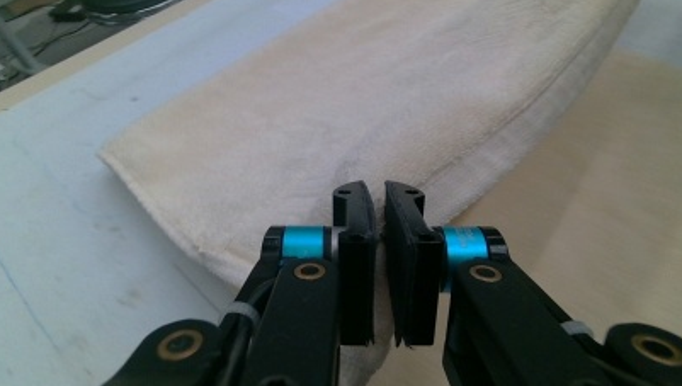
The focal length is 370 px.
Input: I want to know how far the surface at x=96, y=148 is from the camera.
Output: Approximately 29.1 centimetres.
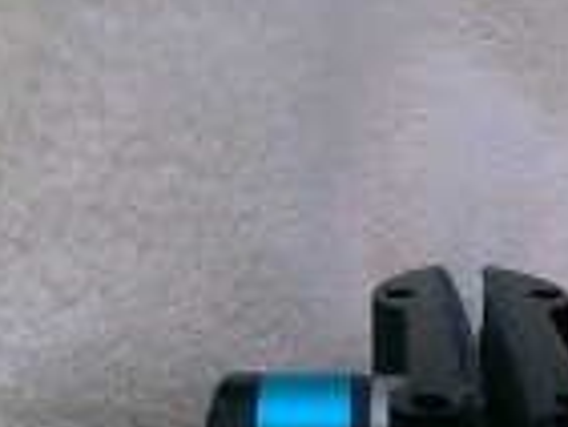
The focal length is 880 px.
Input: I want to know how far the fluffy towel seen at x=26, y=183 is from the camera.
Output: Approximately 14.6 centimetres.
